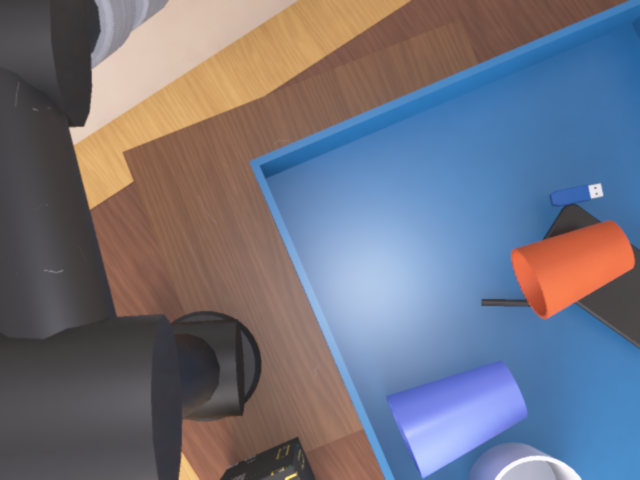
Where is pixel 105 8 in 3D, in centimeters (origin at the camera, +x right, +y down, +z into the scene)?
(-11.5, -12.4, 49.1)

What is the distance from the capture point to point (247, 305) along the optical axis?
34.06 inches

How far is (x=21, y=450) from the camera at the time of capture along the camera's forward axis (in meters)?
0.335

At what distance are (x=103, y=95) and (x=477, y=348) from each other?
0.914 meters

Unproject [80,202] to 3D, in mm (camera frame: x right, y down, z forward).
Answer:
(-103, -16, 397)

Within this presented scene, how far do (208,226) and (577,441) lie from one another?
398mm

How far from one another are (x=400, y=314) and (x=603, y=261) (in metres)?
0.193

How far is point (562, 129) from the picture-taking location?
88.0cm

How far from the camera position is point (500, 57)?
81.4 cm

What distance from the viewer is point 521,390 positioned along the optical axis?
2.804 ft

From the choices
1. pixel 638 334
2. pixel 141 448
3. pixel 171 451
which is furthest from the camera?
pixel 638 334

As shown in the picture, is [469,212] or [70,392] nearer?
[70,392]

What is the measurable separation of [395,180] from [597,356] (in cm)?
25.0

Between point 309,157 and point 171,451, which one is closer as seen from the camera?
point 171,451

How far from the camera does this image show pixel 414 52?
89.1 centimetres

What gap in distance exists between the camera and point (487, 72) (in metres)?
0.829

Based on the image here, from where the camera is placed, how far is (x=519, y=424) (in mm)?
852

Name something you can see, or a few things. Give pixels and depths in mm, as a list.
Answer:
- USB stick [575, 195]: 834 mm
